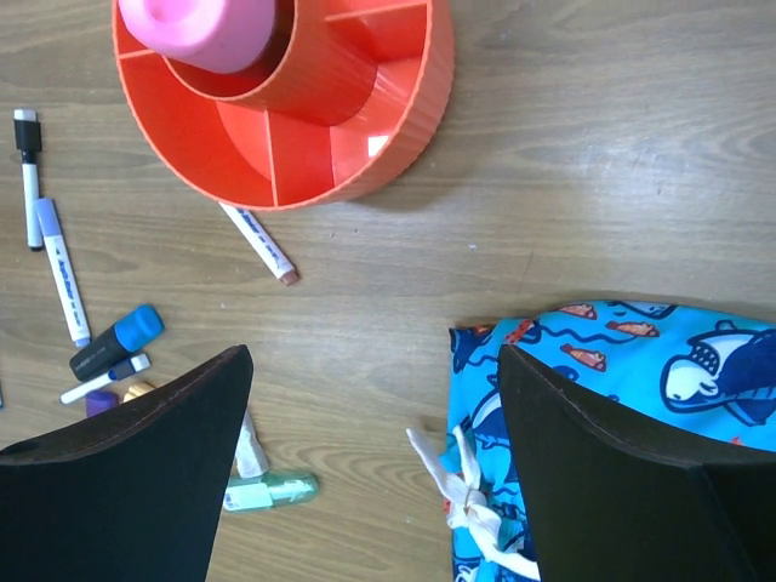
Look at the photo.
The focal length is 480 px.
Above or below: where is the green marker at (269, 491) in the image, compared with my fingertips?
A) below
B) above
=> A) below
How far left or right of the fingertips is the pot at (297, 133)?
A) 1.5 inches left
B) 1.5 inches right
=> A) 1.5 inches left
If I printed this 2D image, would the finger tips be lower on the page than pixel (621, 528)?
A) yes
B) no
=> B) no
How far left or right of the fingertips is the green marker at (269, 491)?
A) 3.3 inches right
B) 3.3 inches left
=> B) 3.3 inches left
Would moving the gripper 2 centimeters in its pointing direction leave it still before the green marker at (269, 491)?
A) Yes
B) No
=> A) Yes
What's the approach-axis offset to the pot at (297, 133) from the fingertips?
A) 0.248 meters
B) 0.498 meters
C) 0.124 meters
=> C) 0.124 meters
